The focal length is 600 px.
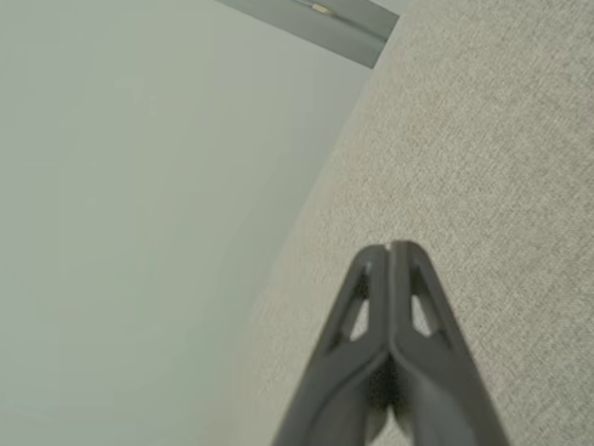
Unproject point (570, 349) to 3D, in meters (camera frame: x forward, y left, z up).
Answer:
(0.180, -0.086, -0.040)

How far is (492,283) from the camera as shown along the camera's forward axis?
222mm

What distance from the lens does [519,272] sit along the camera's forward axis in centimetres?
21.1

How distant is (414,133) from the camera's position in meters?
0.328

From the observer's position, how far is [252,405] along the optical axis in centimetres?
46.4

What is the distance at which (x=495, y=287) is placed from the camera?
0.724ft

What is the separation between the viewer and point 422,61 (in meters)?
0.352

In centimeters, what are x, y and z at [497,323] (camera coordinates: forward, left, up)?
(21.4, -7.4, -3.7)

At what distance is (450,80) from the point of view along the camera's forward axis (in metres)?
0.306

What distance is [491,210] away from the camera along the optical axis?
0.237m

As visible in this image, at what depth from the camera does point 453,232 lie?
258mm

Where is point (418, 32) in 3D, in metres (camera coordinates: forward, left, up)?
(0.375, -0.078, 0.123)
